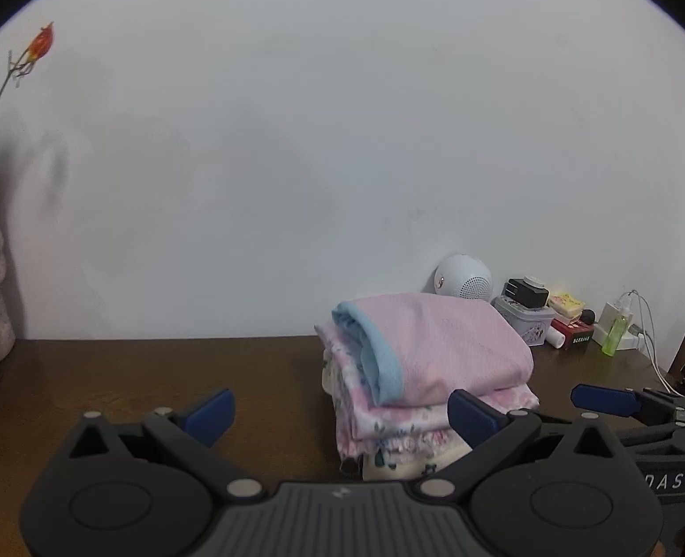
1. Which would the camera see as farther away: the green bottle at pixel (614, 335) or the spot at (228, 61)?
I think the green bottle at pixel (614, 335).
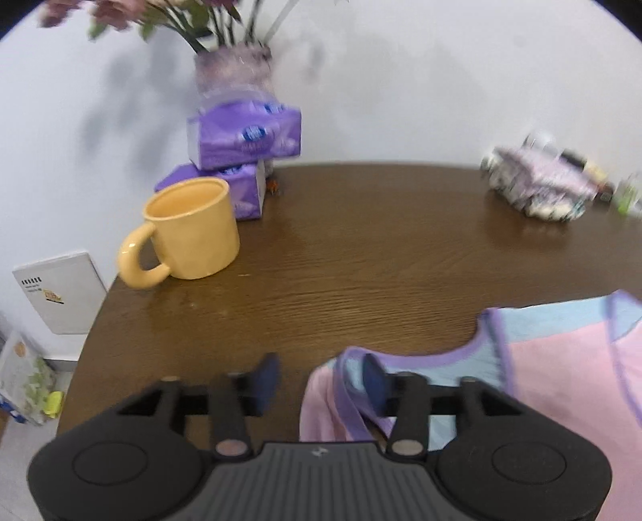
2. Which would the camera see as farther away: the yellow mug at pixel (191, 231) or the spot at (213, 74)?
I think the spot at (213, 74).
